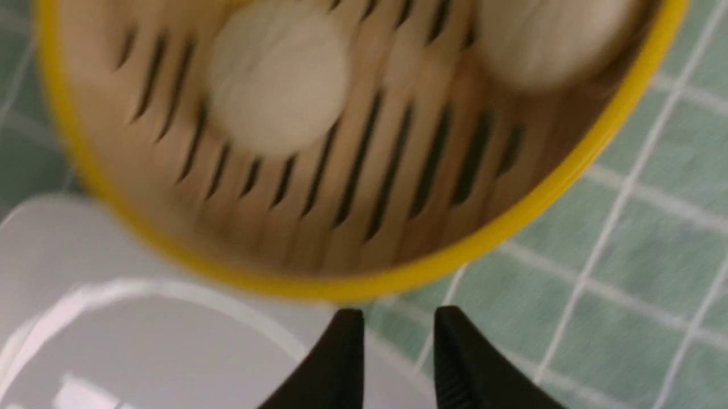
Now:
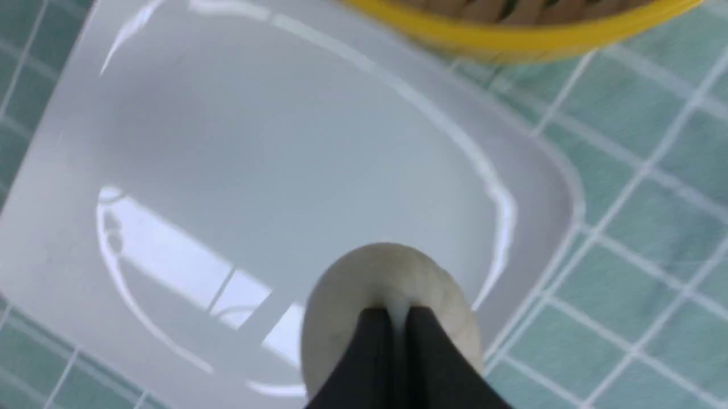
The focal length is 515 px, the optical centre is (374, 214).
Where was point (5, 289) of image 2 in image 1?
out of view
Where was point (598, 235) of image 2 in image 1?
out of view
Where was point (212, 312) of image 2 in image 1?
out of view
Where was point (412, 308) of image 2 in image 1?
on the gripper
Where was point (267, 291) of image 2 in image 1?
out of view
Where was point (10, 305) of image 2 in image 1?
out of view
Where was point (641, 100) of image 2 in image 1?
[527, 293]
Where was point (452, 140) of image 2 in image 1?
hidden
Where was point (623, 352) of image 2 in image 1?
out of view
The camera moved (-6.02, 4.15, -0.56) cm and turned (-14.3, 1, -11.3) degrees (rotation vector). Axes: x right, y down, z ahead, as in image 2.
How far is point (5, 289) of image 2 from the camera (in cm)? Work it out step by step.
In image 1: out of view, so can't triangulate
Depth ≈ 31.5 cm
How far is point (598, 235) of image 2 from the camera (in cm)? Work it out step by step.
In image 1: out of view, so can't triangulate
Depth ≈ 24.6 cm
